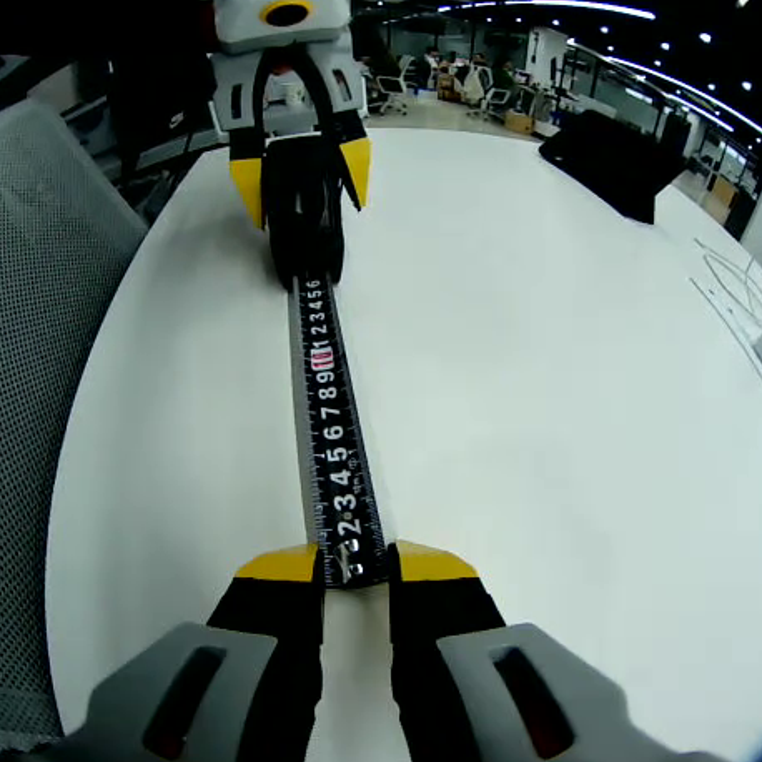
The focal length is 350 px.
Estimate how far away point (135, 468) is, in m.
0.147
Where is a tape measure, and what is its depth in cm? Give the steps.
Position in the image: (326, 420)
Edges: (300, 438), (359, 426)
Span in pixels = √((359 − 300)² + (438 − 426)²) = 60 px
Physical span ≈ 2.5 cm
Depth = focal length × physical span / span in pixels = 350 × 2.5 / 60 = 14.6 cm
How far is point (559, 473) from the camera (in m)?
0.140
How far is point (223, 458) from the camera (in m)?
0.150
